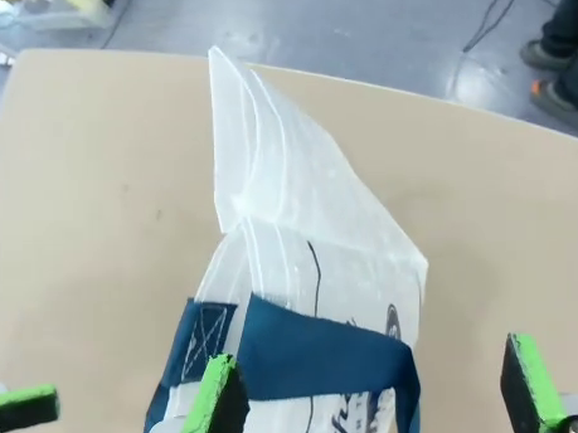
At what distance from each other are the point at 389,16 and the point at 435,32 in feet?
0.512

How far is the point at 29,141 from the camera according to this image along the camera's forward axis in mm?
641

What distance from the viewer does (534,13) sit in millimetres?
1237

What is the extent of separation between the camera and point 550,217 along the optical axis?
15.91 inches

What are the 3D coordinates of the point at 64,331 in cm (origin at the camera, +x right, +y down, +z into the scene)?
(-30.4, 14.9, 55.7)

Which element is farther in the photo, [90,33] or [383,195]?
[90,33]

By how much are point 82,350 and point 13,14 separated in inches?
89.72

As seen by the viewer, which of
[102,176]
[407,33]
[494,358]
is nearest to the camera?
[494,358]

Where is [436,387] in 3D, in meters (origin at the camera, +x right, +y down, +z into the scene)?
(0.142, 0.164, 0.406)

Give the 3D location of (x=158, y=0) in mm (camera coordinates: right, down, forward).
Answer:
(-539, -884, 1693)

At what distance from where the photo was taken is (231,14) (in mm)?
1557

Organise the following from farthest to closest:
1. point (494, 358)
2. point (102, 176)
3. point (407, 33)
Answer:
point (407, 33) → point (102, 176) → point (494, 358)

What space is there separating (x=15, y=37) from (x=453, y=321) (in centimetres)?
245.5

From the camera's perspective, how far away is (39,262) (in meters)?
0.593

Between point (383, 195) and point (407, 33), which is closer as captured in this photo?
point (383, 195)

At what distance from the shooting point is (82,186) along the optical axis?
0.592 m

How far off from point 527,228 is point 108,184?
0.503 m

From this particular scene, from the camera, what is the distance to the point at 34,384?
1.831ft

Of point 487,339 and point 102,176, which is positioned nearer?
point 487,339

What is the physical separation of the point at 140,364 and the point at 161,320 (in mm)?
63

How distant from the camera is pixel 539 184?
414 mm

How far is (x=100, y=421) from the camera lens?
516 millimetres

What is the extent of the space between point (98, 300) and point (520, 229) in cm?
50.0
